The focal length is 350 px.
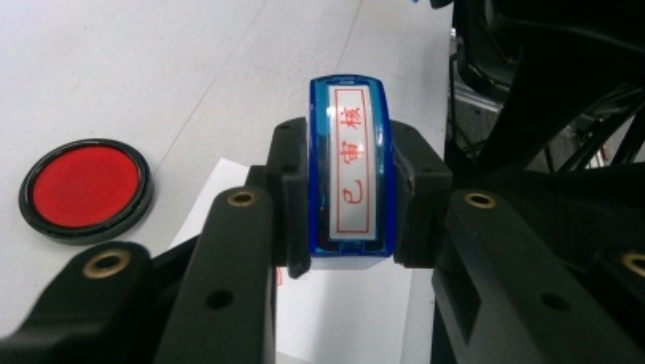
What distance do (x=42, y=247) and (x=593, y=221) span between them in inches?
15.75

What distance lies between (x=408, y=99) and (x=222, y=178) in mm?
182

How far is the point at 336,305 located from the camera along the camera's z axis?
0.677 feet

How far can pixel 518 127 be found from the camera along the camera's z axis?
0.396 m

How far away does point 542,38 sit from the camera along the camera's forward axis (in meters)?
0.296

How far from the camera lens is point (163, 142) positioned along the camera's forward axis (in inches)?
9.50

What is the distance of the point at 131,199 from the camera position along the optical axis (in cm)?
20.3

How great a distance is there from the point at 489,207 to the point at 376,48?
0.987 ft

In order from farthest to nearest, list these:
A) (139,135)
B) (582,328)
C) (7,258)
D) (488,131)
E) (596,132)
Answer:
(488,131) → (596,132) → (139,135) → (7,258) → (582,328)

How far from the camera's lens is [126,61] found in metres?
0.273

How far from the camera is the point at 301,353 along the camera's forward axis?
0.189 meters

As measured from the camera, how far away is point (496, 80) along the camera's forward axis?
28.92 inches

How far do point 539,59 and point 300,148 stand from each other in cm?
32.7

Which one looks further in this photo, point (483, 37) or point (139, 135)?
point (483, 37)

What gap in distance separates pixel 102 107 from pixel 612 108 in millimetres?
910

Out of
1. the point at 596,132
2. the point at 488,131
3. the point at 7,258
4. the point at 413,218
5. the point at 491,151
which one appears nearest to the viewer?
the point at 413,218

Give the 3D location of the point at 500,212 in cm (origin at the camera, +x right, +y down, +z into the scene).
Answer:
(3.9, 0.7, 7.6)

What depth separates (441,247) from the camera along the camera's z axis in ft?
0.282

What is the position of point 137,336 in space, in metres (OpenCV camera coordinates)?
(-0.031, 0.026, 0.057)

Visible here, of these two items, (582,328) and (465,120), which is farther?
(465,120)

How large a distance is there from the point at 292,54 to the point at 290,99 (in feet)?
0.184

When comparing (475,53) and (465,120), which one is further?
(465,120)

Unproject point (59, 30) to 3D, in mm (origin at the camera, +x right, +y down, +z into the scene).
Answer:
(-214, -123, 276)
